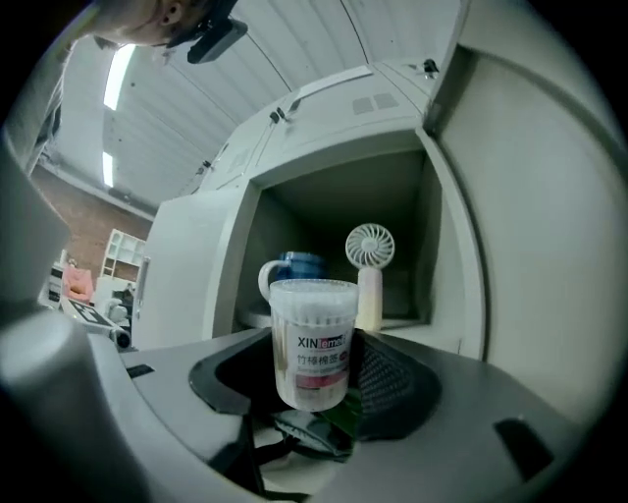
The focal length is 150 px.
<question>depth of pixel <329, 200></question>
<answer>I'd estimate 11.7 in.</answer>
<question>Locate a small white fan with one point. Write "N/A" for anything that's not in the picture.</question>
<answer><370, 264></answer>
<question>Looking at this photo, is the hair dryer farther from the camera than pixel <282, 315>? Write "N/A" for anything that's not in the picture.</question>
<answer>N/A</answer>
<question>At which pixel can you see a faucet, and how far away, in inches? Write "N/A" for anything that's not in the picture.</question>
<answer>N/A</answer>
